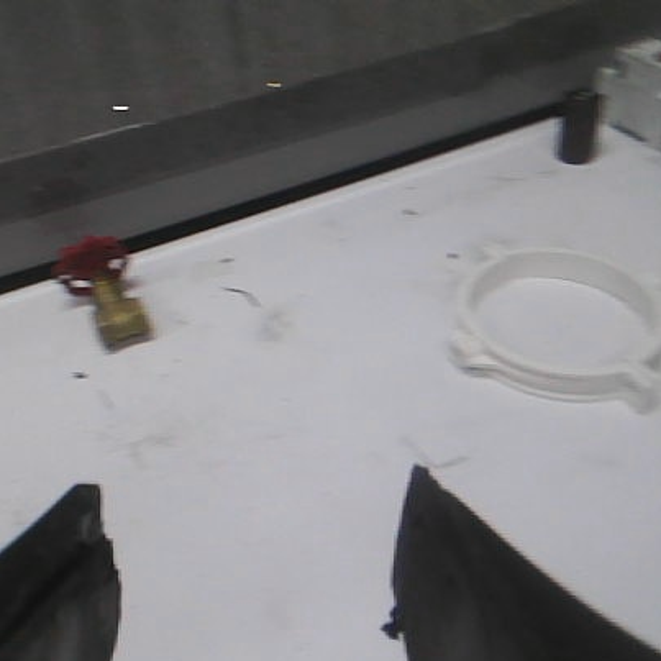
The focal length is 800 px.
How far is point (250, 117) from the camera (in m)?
0.570
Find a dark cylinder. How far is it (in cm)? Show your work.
Location: (579, 127)
Edges: (575, 163), (583, 88)
Apparent span = sqrt((583 - 575)^2 + (163 - 88)^2) = 75 px
True span: about 5.6 cm
Distance from the camera = focal length * true span / apparent span = 800 * 5.6 / 75 = 59.7 cm
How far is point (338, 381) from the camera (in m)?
0.479
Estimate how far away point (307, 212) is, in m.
0.620
